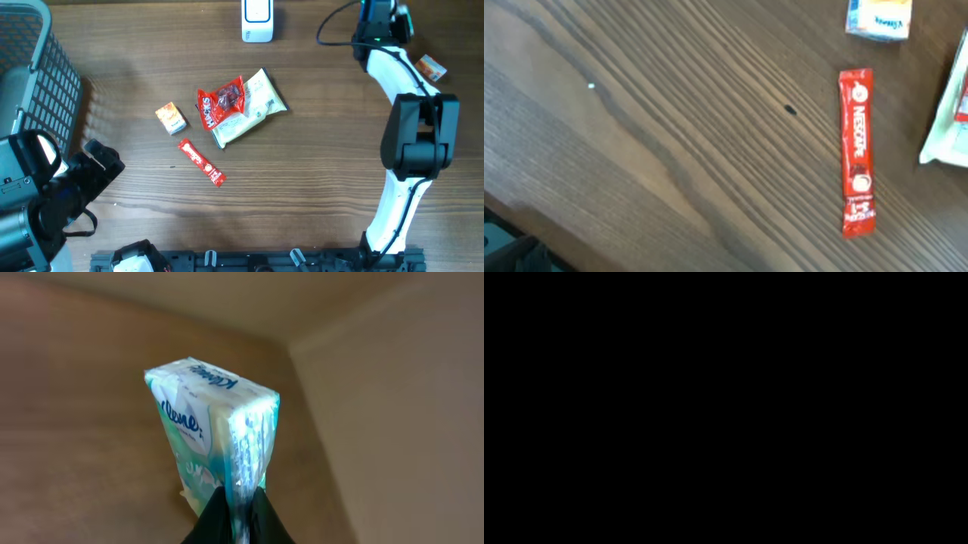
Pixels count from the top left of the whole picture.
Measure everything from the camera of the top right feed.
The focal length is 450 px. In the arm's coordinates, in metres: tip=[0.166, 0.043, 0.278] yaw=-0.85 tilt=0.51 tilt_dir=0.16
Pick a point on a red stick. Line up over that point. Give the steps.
Red stick: pixel (858, 154)
Spot straight below the gripper: (674, 129)
Offset right in the image ≈ 0.164 m
Offset up in the image ≈ -0.026 m
Image right, in the arm's axes = (cos(yaw), sin(yaw)) = (cos(-0.85), sin(-0.85)) = (0.660, -0.751)
Image up, in the arm's axes = (-sin(yaw), cos(yaw)) = (0.751, 0.660)
Move = offset right * image right + offset up * image up = 0.164 * (0.660, -0.751) + (-0.026) * (0.751, 0.660) = (0.089, -0.140) m
New position = tip + move = (0.166, 0.043) + (0.089, -0.140) = (0.255, -0.097) m
Distance to move = sqrt(0.089^2 + (-0.140)^2) = 0.166 m
Lined up to begin with (within 0.02 m)? 0.166 >= 0.02, so no
